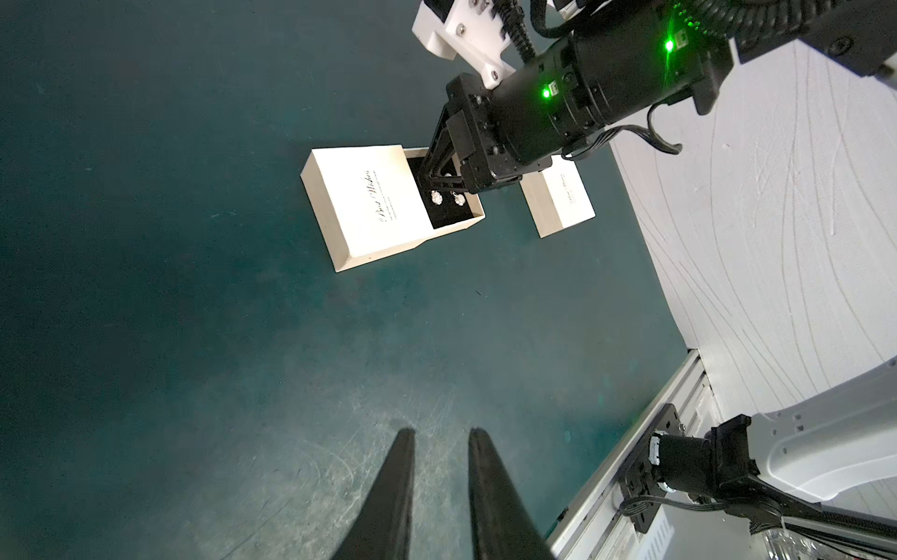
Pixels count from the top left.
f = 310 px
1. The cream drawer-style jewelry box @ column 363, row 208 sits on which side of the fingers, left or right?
left
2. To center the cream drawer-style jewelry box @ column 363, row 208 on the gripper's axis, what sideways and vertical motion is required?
Left: 5.8 centimeters and up: 2.3 centimeters.
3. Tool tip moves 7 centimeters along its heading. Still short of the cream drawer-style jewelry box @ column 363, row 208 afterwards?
Yep.
